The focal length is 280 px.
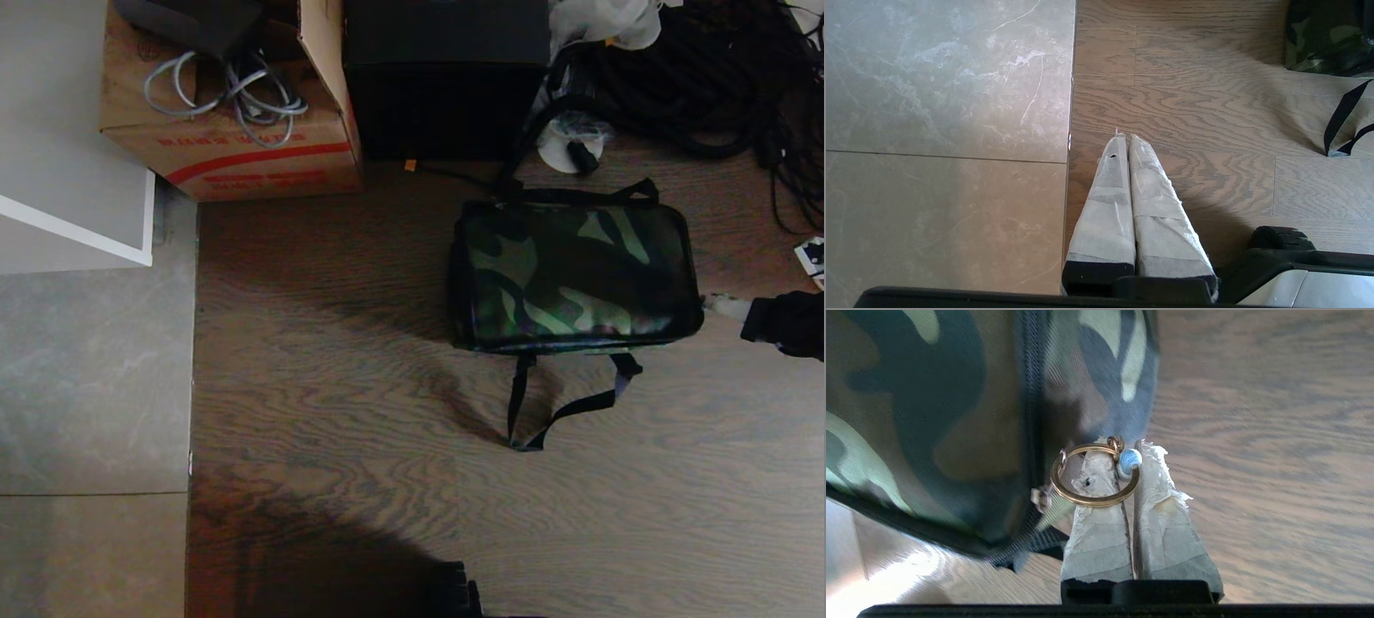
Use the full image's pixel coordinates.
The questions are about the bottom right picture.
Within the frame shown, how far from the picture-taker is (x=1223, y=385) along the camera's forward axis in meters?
0.22

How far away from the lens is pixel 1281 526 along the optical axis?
0.22 meters

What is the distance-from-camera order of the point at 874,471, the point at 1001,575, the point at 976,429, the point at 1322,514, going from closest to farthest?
the point at 976,429 → the point at 874,471 → the point at 1322,514 → the point at 1001,575

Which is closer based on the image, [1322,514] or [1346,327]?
[1346,327]

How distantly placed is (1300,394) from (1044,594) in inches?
14.09

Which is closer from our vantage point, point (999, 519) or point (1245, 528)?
point (999, 519)

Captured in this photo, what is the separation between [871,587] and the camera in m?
0.66

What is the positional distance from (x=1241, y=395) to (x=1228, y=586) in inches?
6.58

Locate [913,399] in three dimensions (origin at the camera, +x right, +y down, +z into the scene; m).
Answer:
(-0.095, -0.034, 0.139)

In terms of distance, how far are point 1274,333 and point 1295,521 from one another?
0.14 m

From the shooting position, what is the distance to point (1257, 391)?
20.8cm

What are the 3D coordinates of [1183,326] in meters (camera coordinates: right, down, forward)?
(0.067, -0.115, 0.224)

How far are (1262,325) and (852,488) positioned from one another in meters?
0.32

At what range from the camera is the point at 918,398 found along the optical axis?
13.7 cm

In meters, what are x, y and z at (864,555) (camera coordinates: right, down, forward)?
(-0.547, 0.203, 0.637)

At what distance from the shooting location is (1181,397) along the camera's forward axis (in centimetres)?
23.6

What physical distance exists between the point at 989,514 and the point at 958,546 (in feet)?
0.10

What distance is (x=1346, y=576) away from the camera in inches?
8.08

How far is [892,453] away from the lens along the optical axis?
0.521 ft

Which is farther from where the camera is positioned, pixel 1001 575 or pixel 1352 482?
pixel 1001 575

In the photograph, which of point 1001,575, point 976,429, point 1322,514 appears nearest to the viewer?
point 976,429

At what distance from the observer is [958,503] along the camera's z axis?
15.2cm

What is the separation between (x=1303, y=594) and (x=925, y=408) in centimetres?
29.5
